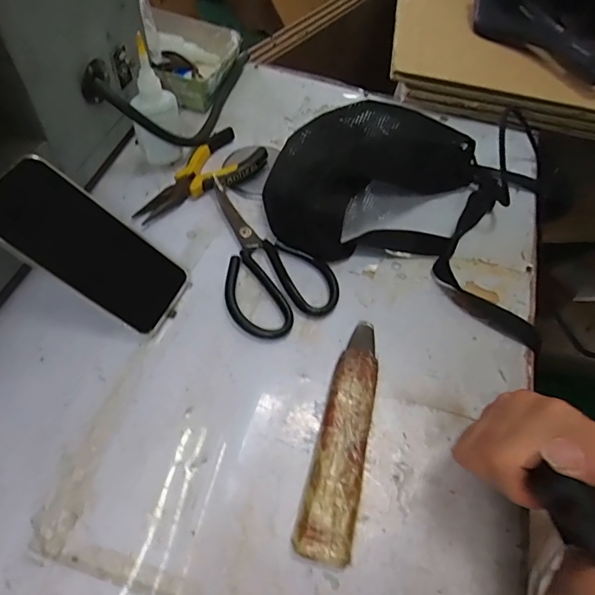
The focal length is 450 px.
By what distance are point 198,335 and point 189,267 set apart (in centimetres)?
7.5

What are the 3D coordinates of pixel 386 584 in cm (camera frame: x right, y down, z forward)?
(6.2, 19.9, 31.5)

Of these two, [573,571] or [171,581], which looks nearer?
[573,571]

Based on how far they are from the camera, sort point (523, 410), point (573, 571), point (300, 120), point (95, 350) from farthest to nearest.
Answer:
point (300, 120) → point (95, 350) → point (523, 410) → point (573, 571)

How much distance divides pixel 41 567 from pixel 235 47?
571 millimetres

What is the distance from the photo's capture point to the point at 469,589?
31.7 cm

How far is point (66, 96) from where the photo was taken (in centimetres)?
39.8

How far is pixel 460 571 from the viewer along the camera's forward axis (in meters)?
0.322

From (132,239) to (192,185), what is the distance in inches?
4.38

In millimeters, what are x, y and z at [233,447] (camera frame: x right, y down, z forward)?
(-50, 117, 354)

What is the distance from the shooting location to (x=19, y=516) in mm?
318

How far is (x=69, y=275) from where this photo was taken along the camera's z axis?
36.2cm

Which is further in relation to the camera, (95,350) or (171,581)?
(95,350)

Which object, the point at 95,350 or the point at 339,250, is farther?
the point at 339,250

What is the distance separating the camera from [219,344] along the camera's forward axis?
40.2cm

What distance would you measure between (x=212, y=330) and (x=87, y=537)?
18.0cm

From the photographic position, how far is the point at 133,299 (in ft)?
1.263

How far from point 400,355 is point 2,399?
1.090ft

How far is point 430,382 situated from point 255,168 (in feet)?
0.948

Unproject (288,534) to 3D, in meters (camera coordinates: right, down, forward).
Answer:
(-0.006, 0.171, 0.327)

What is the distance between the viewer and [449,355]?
0.412 metres

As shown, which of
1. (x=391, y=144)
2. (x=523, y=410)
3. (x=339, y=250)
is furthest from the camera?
(x=391, y=144)

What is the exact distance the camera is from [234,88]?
593 millimetres
